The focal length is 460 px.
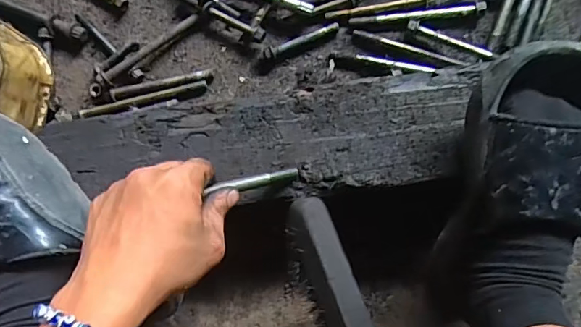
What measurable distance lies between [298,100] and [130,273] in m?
0.20

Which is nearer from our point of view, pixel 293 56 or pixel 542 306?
pixel 542 306

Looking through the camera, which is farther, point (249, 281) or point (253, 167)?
point (249, 281)

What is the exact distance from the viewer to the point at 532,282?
328 millimetres

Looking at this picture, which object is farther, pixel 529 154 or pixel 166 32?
pixel 166 32

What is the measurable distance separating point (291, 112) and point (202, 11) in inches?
6.76

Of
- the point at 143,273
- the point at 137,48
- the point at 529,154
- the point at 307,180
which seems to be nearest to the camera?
the point at 143,273

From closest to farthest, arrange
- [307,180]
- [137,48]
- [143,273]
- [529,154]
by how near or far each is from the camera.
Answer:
[143,273], [529,154], [307,180], [137,48]

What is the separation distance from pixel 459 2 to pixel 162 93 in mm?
326

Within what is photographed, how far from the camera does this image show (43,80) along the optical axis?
47.0cm

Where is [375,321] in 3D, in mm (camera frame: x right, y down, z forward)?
(89, 166, 483)

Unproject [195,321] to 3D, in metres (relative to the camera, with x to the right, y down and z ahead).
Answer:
(-0.103, 0.172, 0.500)

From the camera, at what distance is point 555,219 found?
322mm

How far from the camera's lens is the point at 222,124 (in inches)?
15.77

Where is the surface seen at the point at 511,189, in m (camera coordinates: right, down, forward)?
(0.155, 0.019, 0.322)

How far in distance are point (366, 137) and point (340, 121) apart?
1.03 inches

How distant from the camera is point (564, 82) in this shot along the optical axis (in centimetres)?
35.3

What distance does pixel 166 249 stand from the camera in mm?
273

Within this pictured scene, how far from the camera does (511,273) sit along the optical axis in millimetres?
332

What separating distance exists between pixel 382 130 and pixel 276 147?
92 millimetres

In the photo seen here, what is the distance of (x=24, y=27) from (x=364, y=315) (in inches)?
17.91

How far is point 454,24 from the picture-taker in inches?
18.92

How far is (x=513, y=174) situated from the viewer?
32.2cm
